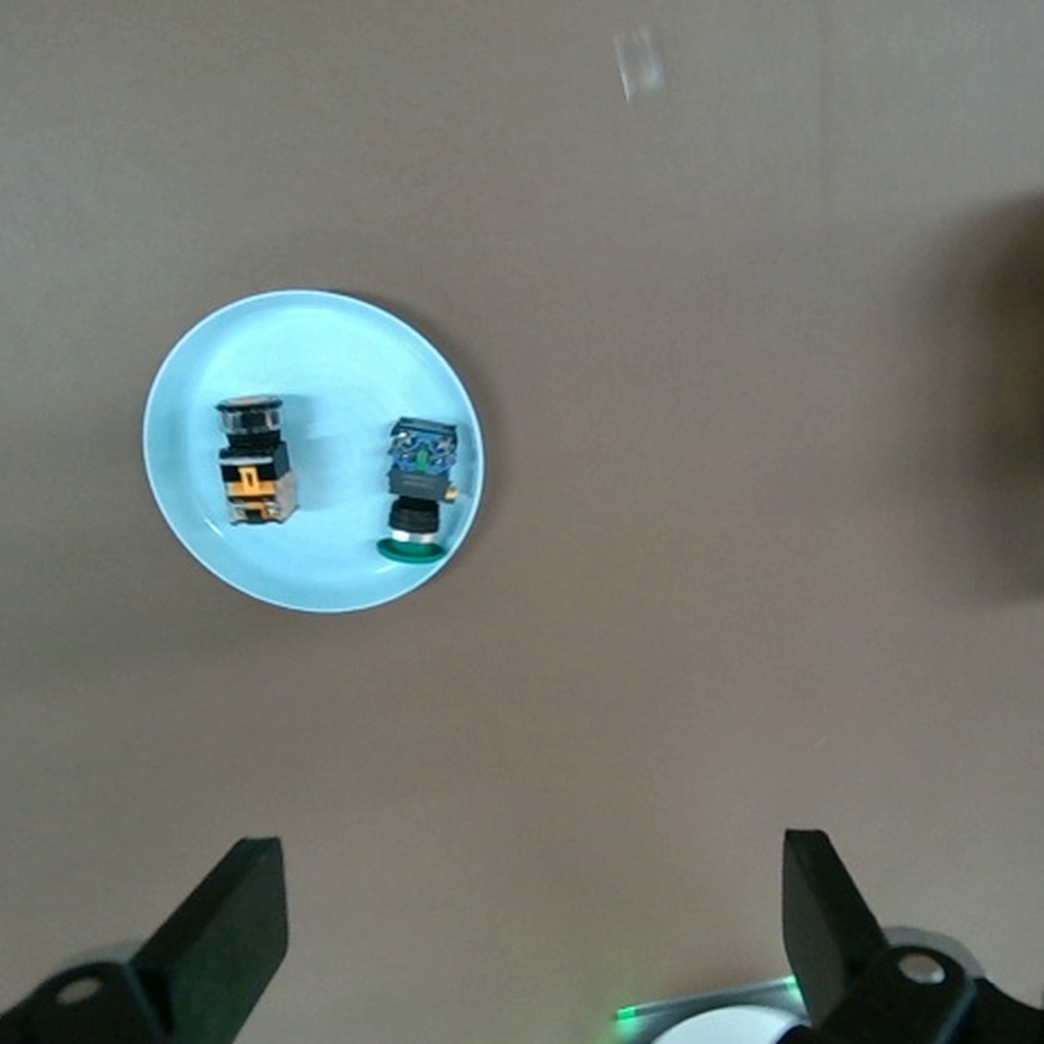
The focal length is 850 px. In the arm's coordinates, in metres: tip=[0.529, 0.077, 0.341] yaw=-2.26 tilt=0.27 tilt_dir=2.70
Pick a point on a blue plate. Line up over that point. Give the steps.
Blue plate: pixel (351, 370)
Where the gripper would land: (531, 433)
Error right in the picture ≈ -0.098 m
Error up in the picture ≈ 0.041 m
Picture right, in the arm's axes = (cos(yaw), sin(yaw)) = (cos(-2.26), sin(-2.26)) = (-0.636, -0.772)
Picture up, in the arm's axes = (-sin(yaw), cos(yaw)) = (0.772, -0.636)
Move = error right × picture right + error up × picture up = -0.098 × (-0.636, -0.772) + 0.041 × (0.772, -0.636) = (0.094, 0.050) m
New position = tip + move = (0.529, 0.077) + (0.094, 0.050) = (0.623, 0.127) m
Distance to move = √(0.094² + 0.050²) = 0.106 m
Lined up before moving (within 0.02 m)? 0.106 ≥ 0.02, so no
